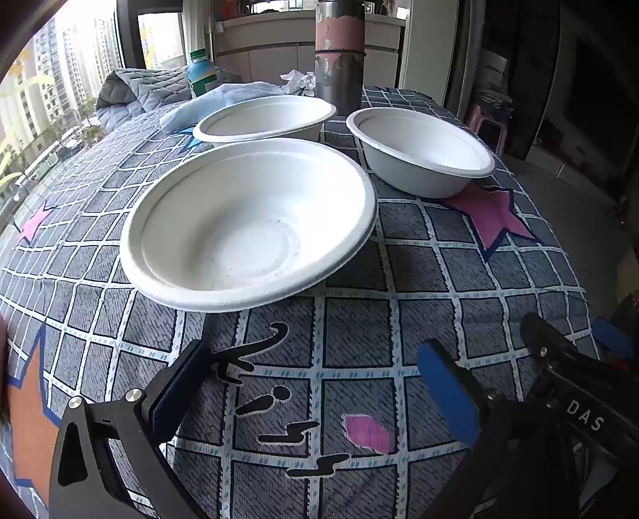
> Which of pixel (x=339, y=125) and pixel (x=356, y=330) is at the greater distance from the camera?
pixel (x=339, y=125)
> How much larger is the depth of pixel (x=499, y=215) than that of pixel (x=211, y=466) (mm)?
99
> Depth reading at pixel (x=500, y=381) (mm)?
92
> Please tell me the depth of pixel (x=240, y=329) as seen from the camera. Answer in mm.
116
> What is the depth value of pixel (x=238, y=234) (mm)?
144
